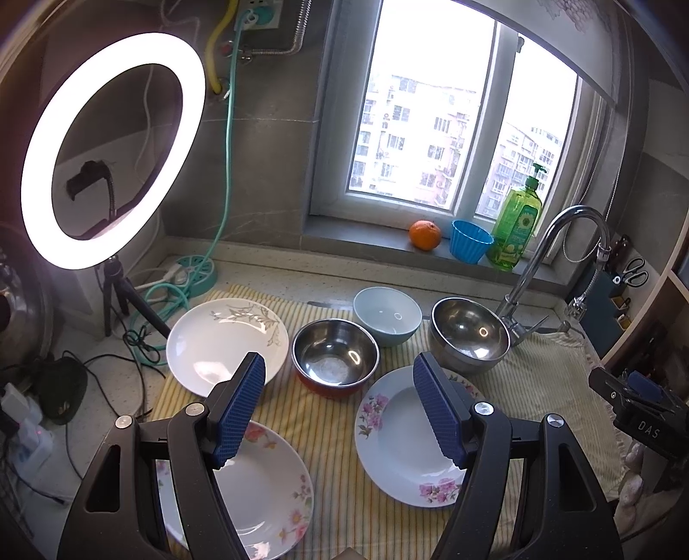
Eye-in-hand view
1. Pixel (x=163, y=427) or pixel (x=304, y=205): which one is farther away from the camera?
Pixel (x=304, y=205).
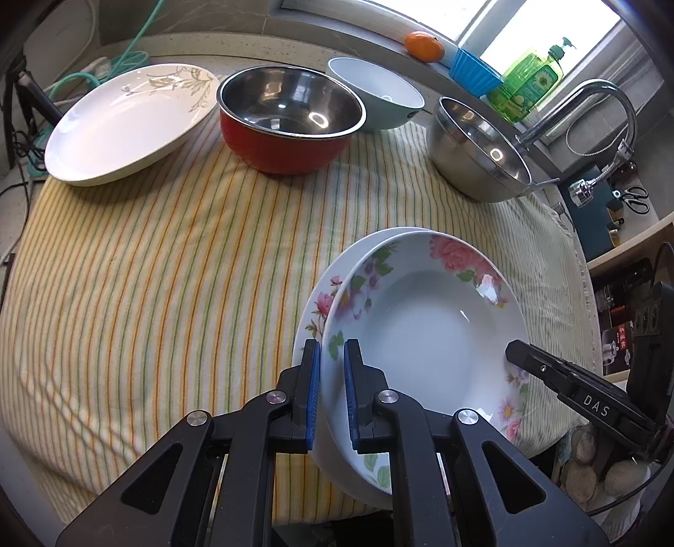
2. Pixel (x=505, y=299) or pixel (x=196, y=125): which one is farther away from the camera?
Pixel (x=505, y=299).
